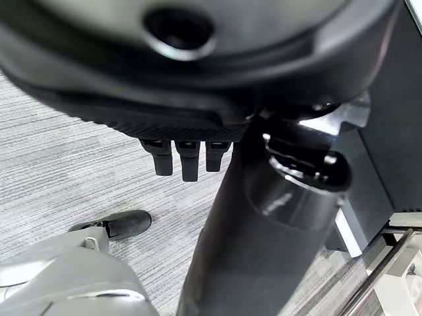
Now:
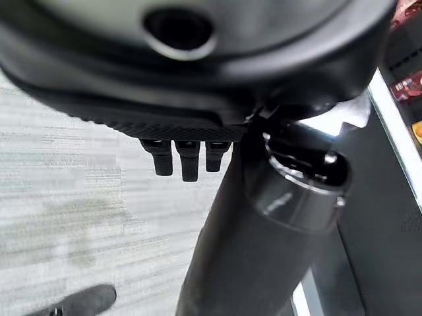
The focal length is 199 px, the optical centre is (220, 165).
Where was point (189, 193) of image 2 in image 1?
hidden
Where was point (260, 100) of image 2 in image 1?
on the gripper
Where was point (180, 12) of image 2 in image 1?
on the gripper
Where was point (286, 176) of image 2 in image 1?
moved
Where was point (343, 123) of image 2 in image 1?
on the gripper
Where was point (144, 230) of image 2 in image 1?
hidden
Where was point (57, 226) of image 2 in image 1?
hidden
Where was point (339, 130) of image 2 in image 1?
on the gripper
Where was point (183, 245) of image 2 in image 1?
hidden
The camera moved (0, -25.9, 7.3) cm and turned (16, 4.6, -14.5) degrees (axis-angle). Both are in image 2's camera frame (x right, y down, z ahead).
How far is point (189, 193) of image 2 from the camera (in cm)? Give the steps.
Same point in image 1: hidden, so can't triangulate
Estimated depth ≈ 71.4 cm
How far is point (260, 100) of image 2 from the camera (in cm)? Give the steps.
Same point in image 1: it moves with the camera, so can't triangulate
Estimated depth ≈ 6.4 cm
